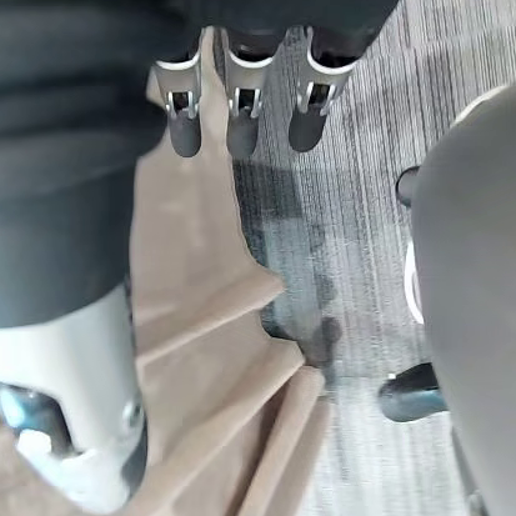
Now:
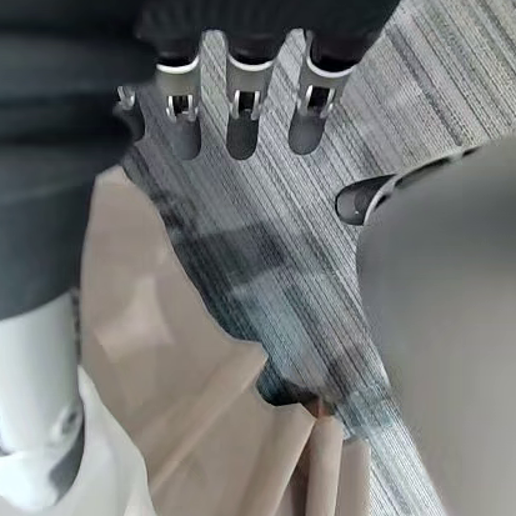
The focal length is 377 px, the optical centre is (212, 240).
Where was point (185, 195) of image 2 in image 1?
hidden
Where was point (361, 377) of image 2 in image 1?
[350, 351]
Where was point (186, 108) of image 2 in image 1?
on the gripper
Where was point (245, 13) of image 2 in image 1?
on the gripper
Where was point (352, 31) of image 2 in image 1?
on the gripper
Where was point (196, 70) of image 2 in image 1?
on the gripper
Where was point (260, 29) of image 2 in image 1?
on the gripper
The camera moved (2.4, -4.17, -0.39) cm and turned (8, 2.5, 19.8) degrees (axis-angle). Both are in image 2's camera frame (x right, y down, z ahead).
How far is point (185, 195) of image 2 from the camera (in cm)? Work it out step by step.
Match in image 1: hidden, so can't triangulate
Estimated depth ≈ 65.8 cm
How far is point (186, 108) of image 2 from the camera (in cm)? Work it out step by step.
Match in image 1: it moves with the camera, so can't triangulate
Estimated depth ≈ 16.1 cm
